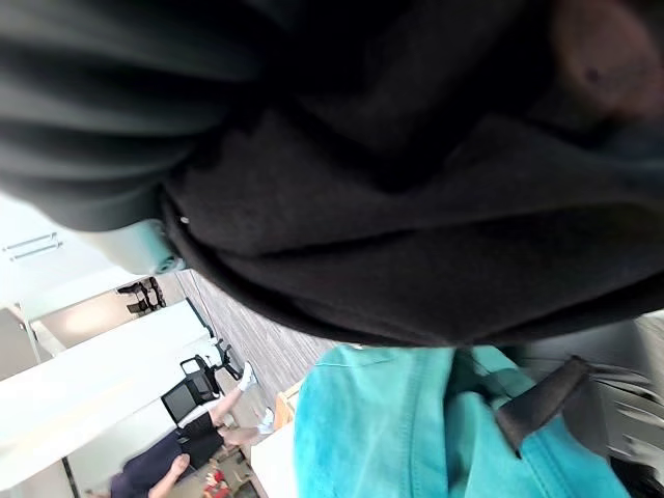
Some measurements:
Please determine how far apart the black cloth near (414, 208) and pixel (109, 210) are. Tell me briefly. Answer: It comes to 6.6 centimeters.
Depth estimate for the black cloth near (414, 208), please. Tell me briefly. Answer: The camera is 5.8 centimeters from the black cloth near (414, 208).
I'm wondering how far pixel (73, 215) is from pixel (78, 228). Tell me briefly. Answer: Roughly 0.6 centimeters in a straight line.
